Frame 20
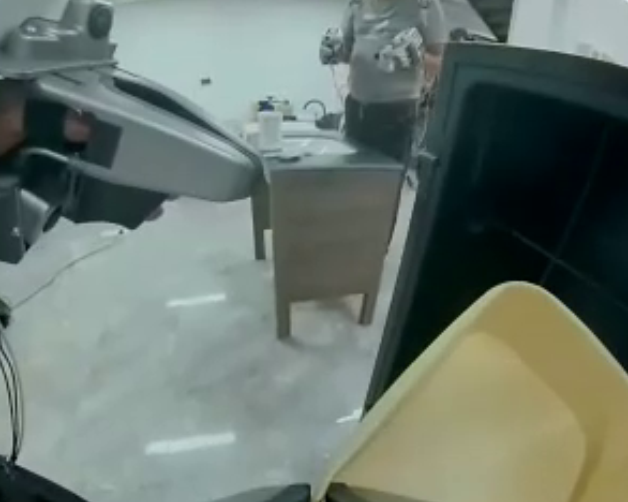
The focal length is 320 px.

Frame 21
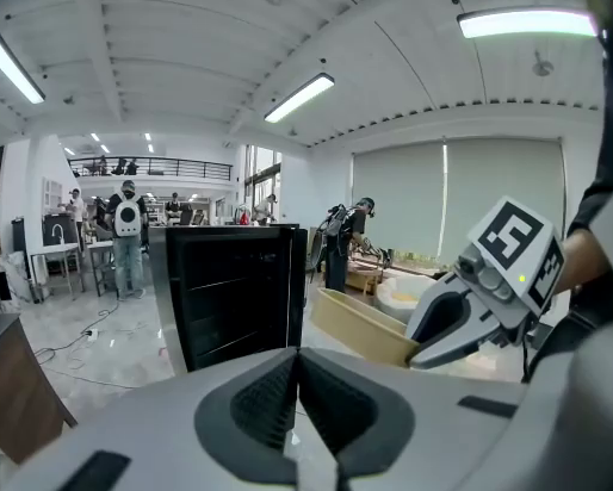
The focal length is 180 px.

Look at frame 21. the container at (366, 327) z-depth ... 0.19 m
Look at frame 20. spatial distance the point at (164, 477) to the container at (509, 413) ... 1.09 m
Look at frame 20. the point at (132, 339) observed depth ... 1.37 m
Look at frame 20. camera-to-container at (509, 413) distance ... 0.14 m
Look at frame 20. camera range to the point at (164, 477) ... 0.81 m
